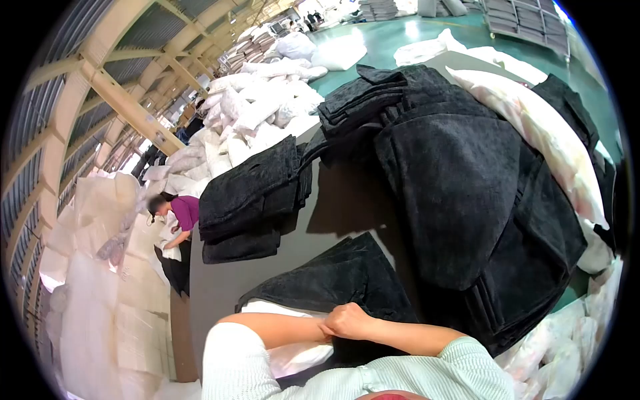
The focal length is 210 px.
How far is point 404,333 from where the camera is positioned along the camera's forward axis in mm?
309

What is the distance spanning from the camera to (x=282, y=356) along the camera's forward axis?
380mm

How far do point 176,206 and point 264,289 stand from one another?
5.642ft

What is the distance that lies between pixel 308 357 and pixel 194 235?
1.231m

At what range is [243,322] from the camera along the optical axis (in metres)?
0.306

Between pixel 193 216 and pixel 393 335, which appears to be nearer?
pixel 393 335

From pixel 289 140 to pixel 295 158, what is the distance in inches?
6.10

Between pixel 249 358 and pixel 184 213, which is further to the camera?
pixel 184 213

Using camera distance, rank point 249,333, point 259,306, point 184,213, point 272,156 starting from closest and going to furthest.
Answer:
1. point 249,333
2. point 259,306
3. point 272,156
4. point 184,213

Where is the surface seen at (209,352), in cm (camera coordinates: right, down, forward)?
(-15.4, 20.5, 20.9)

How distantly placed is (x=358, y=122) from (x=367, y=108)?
0.043 m

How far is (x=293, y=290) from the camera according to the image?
49.6 centimetres

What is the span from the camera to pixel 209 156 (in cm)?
309.6

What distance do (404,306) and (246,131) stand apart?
8.715 feet

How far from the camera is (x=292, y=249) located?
2.650 ft

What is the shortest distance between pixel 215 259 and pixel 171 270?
1.190 meters

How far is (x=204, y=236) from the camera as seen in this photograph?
3.337 ft

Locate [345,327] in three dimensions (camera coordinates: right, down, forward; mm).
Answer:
(54, 227, 345)

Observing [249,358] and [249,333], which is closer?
[249,358]

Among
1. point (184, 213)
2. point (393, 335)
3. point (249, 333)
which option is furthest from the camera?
point (184, 213)

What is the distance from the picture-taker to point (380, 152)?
1.588ft

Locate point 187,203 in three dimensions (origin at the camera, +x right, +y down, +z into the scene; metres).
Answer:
(-1.332, -0.058, 1.800)

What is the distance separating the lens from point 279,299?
488 mm
